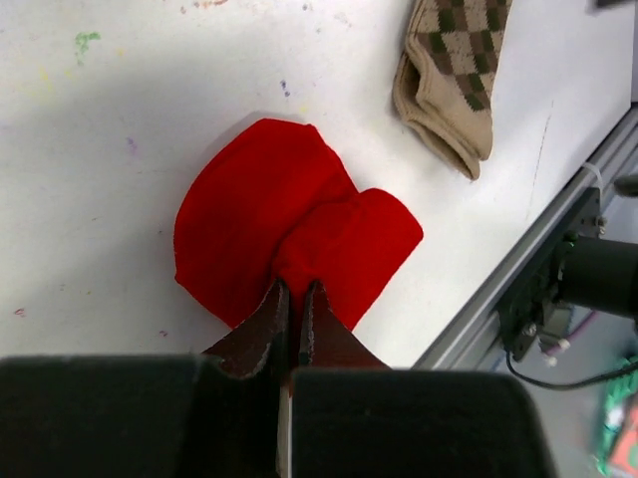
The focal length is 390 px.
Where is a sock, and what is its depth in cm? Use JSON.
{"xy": [273, 208], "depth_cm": 14.5}
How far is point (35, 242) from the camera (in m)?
0.109
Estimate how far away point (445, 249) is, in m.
0.246
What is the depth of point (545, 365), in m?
0.402
